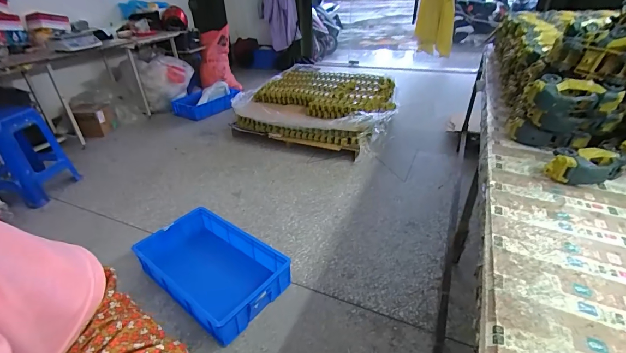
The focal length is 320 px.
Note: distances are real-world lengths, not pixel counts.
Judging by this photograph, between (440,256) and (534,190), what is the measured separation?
0.872 meters

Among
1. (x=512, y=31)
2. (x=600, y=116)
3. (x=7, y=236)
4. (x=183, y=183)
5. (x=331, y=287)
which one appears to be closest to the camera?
(x=7, y=236)

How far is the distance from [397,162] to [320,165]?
549 millimetres

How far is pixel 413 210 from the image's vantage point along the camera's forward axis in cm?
180.0

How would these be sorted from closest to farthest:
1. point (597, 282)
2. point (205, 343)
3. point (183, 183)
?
1. point (597, 282)
2. point (205, 343)
3. point (183, 183)

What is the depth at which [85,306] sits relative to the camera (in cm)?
27.7

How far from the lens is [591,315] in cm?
44.0

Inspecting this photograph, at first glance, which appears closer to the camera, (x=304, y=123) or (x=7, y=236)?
(x=7, y=236)

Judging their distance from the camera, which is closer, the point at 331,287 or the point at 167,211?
the point at 331,287

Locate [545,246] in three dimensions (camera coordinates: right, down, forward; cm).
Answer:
(38.6, 11.8, 55.1)

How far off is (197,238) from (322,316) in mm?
717

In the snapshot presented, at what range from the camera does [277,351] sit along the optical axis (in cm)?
109.7

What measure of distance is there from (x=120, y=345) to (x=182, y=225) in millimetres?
1337

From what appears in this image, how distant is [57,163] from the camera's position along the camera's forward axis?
2.186 metres

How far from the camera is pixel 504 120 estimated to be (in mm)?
1029

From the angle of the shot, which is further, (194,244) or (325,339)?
(194,244)

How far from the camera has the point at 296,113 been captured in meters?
2.649

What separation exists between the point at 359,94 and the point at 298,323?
6.623 feet

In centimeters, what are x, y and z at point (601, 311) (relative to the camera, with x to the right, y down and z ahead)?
(38.8, 18.2, 44.7)

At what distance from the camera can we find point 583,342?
1.329 ft

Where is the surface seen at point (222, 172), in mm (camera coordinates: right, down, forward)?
(-642, -28, 2177)

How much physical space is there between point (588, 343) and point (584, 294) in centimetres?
8.9

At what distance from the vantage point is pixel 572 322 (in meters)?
0.430
